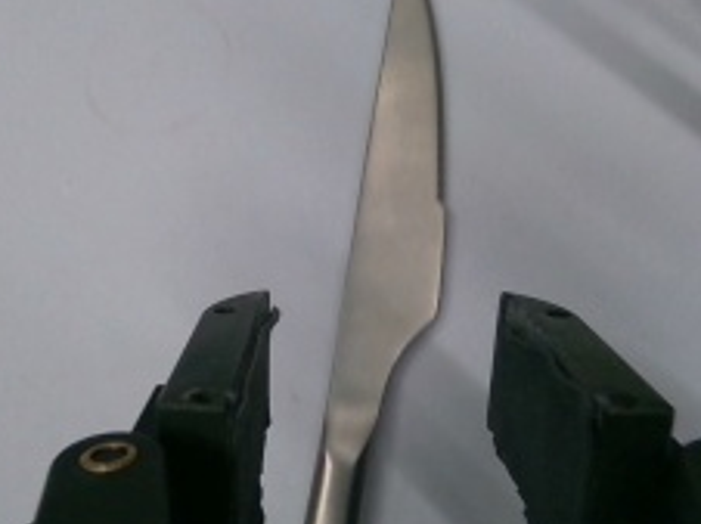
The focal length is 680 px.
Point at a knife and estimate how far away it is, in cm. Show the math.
Position in the image: (398, 249)
Edge pixels: (343, 304), (431, 319)
Apparent span = √((431 − 343)² + (319 − 304)²) = 89 px
Real span ≈ 2.0 cm
Depth = focal length × real span / apparent span = 680 × 2.0 / 89 = 15.3 cm
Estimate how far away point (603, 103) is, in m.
0.156
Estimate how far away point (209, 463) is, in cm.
7.2
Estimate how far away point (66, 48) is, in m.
0.182
